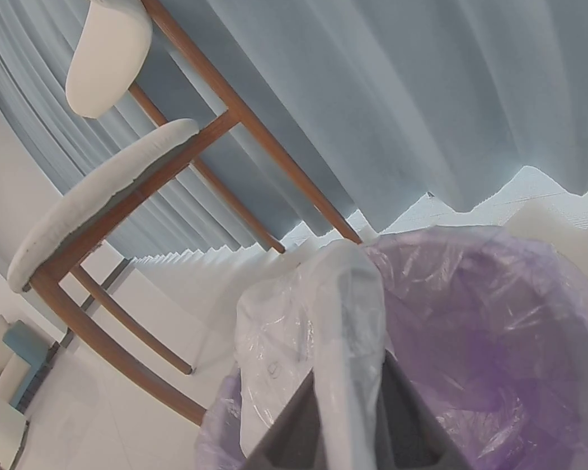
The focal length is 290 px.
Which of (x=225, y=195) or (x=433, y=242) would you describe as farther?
(x=225, y=195)

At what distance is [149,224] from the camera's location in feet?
5.17

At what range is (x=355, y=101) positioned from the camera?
0.47 m

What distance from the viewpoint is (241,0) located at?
1.250 feet

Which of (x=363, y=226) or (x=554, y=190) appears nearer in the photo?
(x=554, y=190)

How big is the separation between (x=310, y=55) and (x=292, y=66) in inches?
1.38

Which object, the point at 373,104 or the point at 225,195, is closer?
the point at 373,104

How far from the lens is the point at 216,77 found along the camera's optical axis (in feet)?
1.44

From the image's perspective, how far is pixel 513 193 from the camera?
434 mm

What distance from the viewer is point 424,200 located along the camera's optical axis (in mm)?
572

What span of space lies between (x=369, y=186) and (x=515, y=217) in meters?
0.28

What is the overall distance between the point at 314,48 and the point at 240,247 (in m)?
0.75

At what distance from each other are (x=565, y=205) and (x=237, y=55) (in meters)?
0.61

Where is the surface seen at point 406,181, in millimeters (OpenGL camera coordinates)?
(224, 106, -543)

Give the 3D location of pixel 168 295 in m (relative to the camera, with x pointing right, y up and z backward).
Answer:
(-0.595, -0.287, -1.343)

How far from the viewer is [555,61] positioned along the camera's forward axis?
201mm

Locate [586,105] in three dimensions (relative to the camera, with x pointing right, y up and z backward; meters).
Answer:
(0.357, 0.159, -0.220)

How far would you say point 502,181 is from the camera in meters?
0.41

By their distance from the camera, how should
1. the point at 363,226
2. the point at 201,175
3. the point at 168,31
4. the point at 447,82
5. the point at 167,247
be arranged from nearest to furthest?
the point at 447,82
the point at 168,31
the point at 363,226
the point at 201,175
the point at 167,247

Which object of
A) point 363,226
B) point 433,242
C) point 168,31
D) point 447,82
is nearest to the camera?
point 433,242

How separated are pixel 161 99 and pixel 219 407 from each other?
715mm

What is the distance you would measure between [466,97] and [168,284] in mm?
1514

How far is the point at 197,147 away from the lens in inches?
18.89
